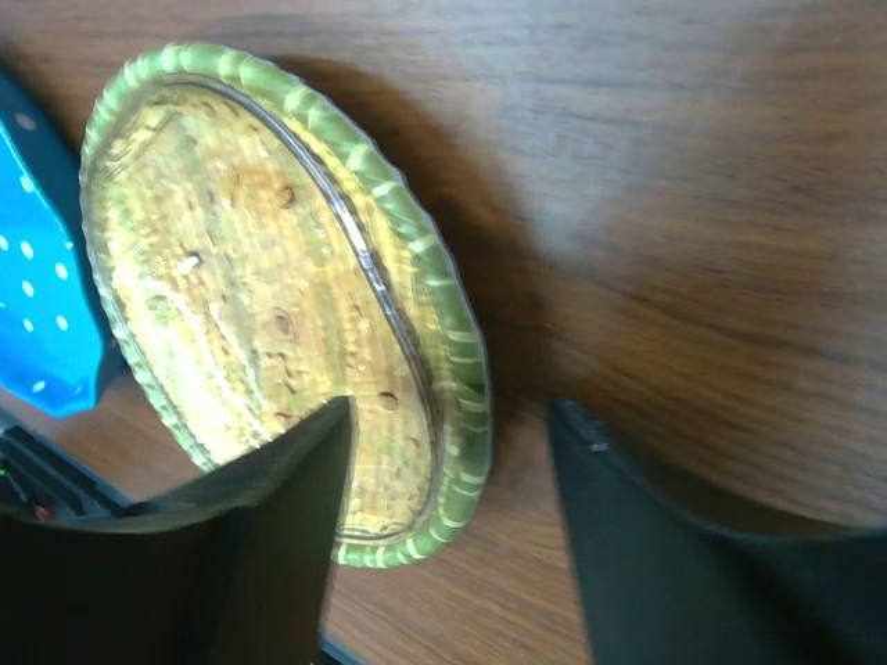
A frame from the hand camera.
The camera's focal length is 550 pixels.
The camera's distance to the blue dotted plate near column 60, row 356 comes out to 30 cm.
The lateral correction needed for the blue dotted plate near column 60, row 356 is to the left.
